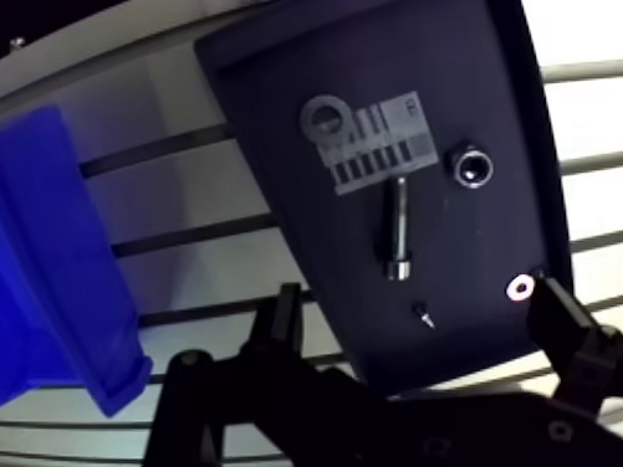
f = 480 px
In this image, the depth of the black tray seen at (271, 76) is roughly 19.8 centimeters.
When the pale label seen at (369, 134) and the tiny screw seen at (425, 316) are compared by camera distance, the farther is the tiny screw.
Pixel (218, 204) has a depth from the camera of 23.7 centimeters.
In terms of distance to the camera, between pixel (49, 155) and the small washer seen at (517, 286) the larger belongs to the small washer seen at (517, 286).
The distance from the pale label seen at (369, 134) to the tiny screw seen at (425, 316) is 10.5 centimeters.
Judging by eye, pixel (519, 266) is 24.0 centimeters from the camera.
